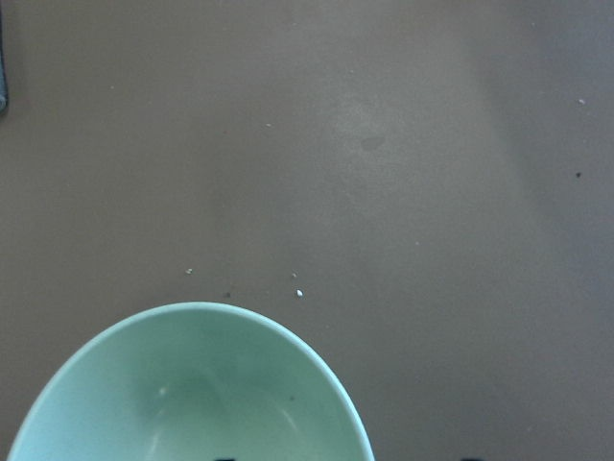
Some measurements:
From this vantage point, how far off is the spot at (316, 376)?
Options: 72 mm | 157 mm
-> 157 mm
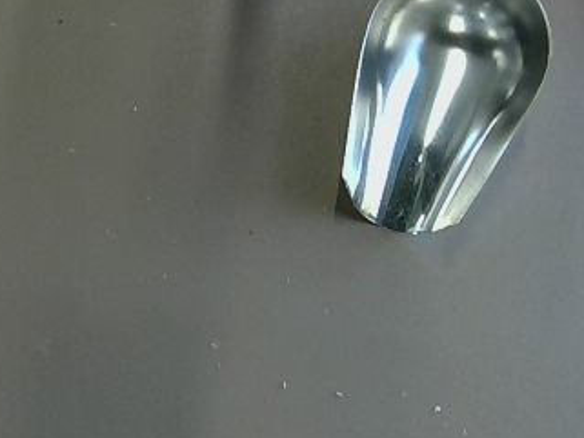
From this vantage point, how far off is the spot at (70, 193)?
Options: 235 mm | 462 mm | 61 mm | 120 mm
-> 462 mm
